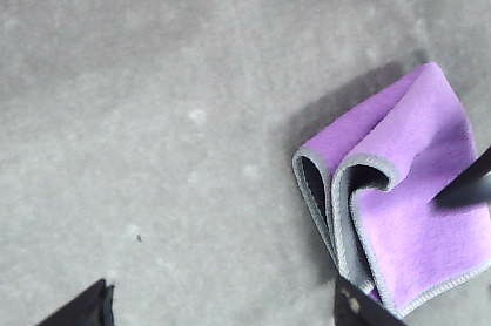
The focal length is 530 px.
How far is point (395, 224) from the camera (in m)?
0.326
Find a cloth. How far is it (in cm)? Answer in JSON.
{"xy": [372, 171], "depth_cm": 29.7}
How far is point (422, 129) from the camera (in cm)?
30.1
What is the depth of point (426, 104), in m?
0.311
